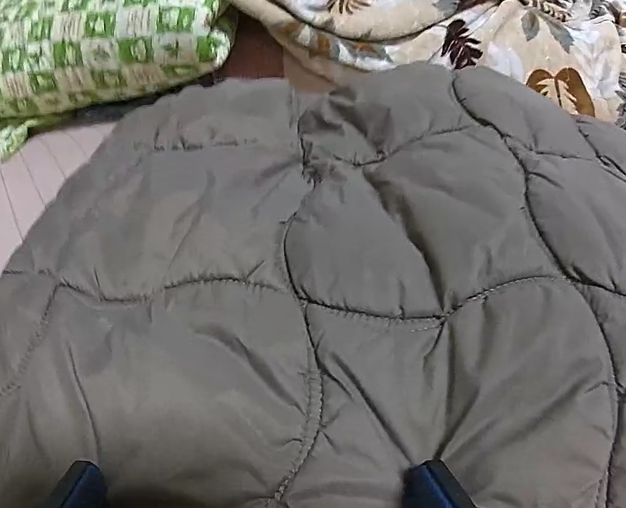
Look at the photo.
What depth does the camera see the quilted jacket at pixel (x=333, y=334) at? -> Roughly 118 millimetres.
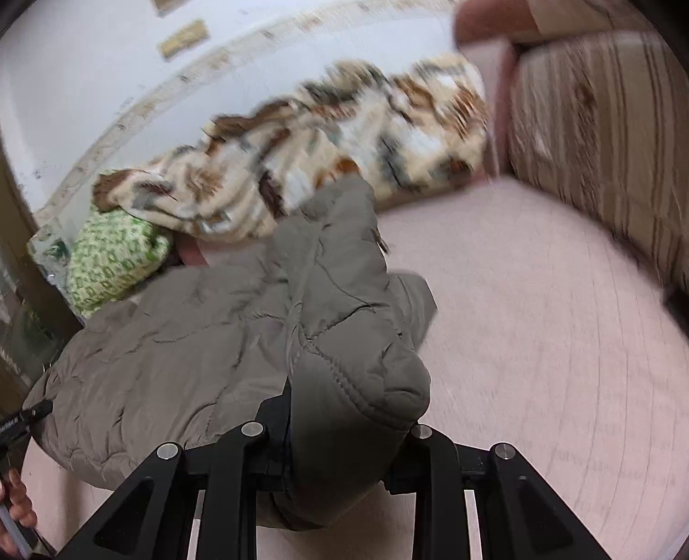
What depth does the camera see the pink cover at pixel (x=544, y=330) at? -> Roughly 231 millimetres.
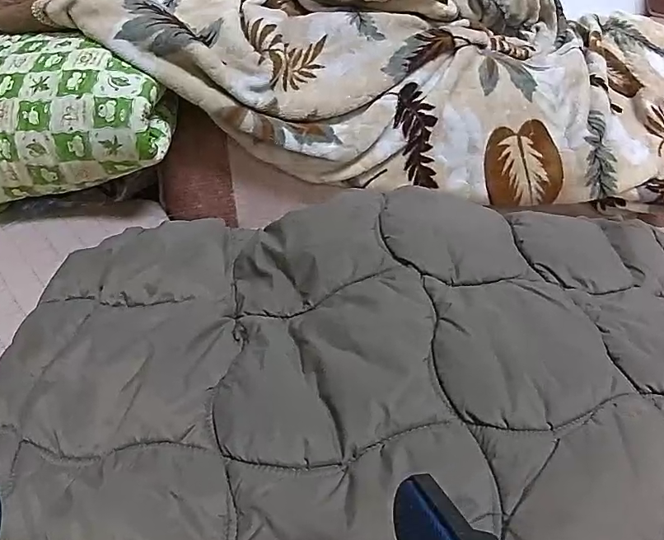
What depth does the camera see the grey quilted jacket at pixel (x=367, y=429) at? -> Roughly 183 millimetres.
